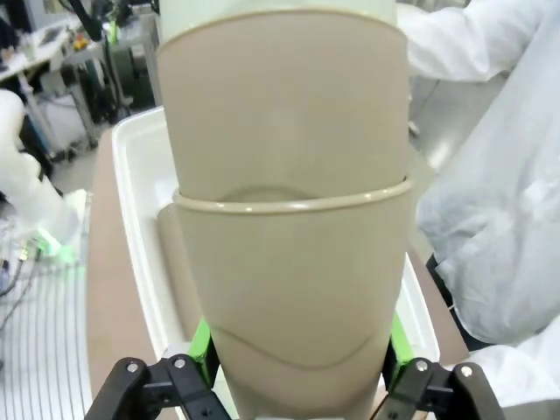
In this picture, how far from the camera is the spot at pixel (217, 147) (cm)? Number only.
7
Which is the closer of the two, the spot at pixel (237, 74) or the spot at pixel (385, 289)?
spot at pixel (237, 74)
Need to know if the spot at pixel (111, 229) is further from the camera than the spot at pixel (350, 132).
Yes.
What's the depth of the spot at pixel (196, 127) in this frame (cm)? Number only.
7
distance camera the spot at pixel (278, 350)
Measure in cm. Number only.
9
